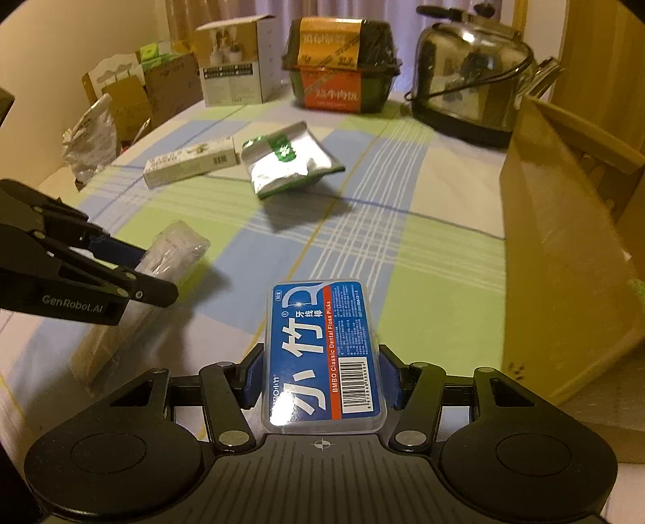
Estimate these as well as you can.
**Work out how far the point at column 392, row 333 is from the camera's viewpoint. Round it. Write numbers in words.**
Twenty centimetres

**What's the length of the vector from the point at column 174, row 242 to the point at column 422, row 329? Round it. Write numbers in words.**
Nineteen centimetres

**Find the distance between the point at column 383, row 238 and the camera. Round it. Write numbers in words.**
Twenty-seven centimetres

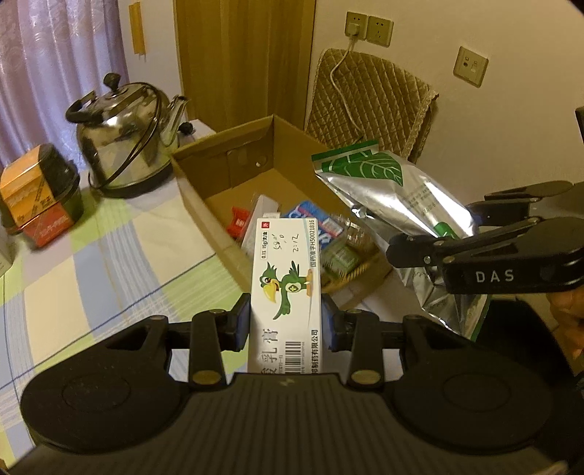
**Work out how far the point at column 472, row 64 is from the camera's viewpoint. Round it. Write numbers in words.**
Forty-seven centimetres

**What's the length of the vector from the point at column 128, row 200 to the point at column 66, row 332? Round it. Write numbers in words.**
Thirty centimetres

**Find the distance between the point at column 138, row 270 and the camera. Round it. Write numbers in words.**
Forty centimetres

